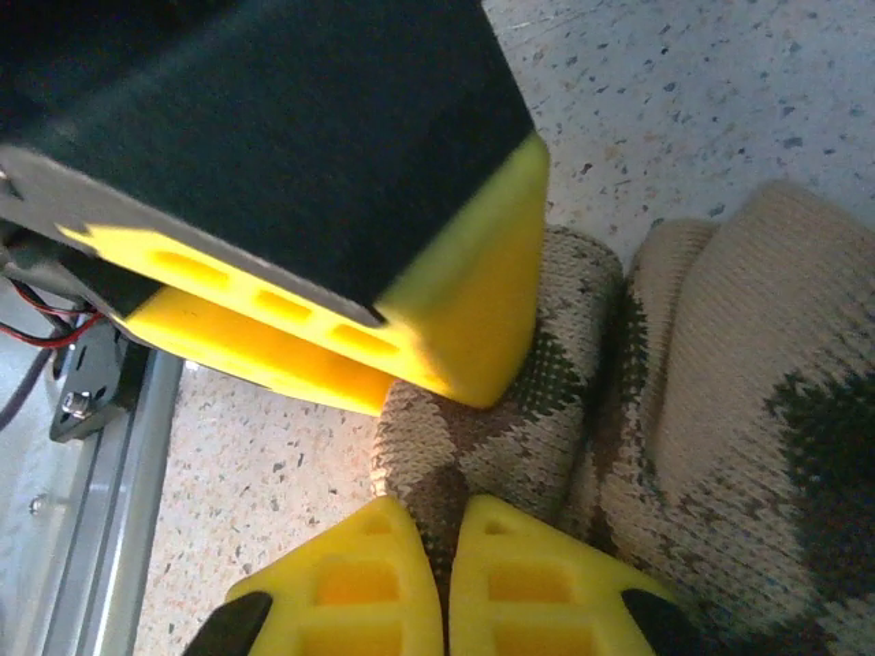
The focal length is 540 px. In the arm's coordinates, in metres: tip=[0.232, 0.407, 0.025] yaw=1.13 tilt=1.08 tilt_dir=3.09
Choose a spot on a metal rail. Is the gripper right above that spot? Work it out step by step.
Metal rail: at (96, 465)
Spot straight below the gripper: (509, 544)
Error right in the picture ≈ -0.216 m
Error up in the picture ≈ 0.050 m
Picture right, in the arm's axes = (cos(yaw), sin(yaw)) = (cos(1.13), sin(1.13)) = (0.427, 0.904)
Picture up, in the arm's axes = (-sin(yaw), cos(yaw)) = (-0.904, 0.427)
Move = error right × picture right + error up × picture up = -0.216 × (0.427, 0.904) + 0.050 × (-0.904, 0.427) = (-0.137, -0.174) m
Goal = tip + move = (0.232, 0.407) + (-0.137, -0.174) = (0.095, 0.233) m
Distance to move = √((-0.137)² + (-0.174)²) = 0.221 m
Lined up (within 0.02 m)? 0.221 ≥ 0.02, so no
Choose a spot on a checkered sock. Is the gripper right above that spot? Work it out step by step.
Checkered sock: at (479, 417)
Spot straight below the gripper: (509, 544)
Error right in the picture ≈ 0.011 m (measured in the arm's xy plane; from this camera angle, the point appears left of the landing spot)
Error up in the picture ≈ 0.017 m
Picture right, in the arm's axes = (cos(yaw), sin(yaw)) = (cos(1.13), sin(1.13)) = (0.427, 0.904)
Picture up, in the arm's axes = (-sin(yaw), cos(yaw)) = (-0.904, 0.427)
Move = error right × picture right + error up × picture up = 0.011 × (0.427, 0.904) + 0.017 × (-0.904, 0.427) = (-0.011, 0.017) m
Goal = tip + move = (0.232, 0.407) + (-0.011, 0.017) = (0.221, 0.424) m
Distance to move = √((-0.011)² + 0.017²) = 0.02025 m
Lined up (within 0.02 m)? 0.02025 ≥ 0.02, so no
